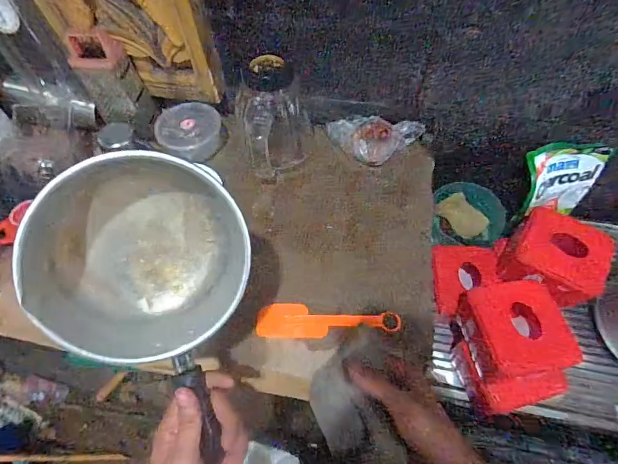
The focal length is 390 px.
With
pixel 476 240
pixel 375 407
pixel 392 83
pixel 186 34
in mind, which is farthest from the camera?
pixel 476 240

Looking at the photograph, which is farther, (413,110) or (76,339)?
(413,110)

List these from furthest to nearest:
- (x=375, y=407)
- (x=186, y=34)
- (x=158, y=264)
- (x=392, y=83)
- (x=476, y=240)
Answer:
1. (x=476, y=240)
2. (x=392, y=83)
3. (x=186, y=34)
4. (x=158, y=264)
5. (x=375, y=407)

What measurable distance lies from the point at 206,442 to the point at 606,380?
723 millimetres

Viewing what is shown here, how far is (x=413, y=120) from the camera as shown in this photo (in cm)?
69.2

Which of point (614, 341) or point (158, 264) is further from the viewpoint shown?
point (614, 341)

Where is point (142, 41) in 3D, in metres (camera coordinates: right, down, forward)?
(-0.270, -0.309, 0.610)

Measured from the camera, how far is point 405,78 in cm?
66.9

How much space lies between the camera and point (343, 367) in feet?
1.211

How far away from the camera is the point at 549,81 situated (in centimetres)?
67.2

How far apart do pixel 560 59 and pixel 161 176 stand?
66.2 centimetres

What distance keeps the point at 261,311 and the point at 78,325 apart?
23.4cm

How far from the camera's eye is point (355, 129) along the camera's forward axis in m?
0.680

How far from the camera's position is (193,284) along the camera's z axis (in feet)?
1.414

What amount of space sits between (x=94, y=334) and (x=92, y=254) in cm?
8.4

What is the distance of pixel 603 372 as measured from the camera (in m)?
0.735

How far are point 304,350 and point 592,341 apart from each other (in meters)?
0.571

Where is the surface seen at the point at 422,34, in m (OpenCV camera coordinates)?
(0.185, -0.323, 0.638)

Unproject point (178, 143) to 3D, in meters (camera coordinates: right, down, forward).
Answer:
(-0.234, -0.159, 0.679)

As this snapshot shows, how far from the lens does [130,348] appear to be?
41.4 cm

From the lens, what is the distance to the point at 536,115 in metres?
0.704

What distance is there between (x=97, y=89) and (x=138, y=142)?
0.355ft

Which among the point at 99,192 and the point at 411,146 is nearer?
the point at 99,192
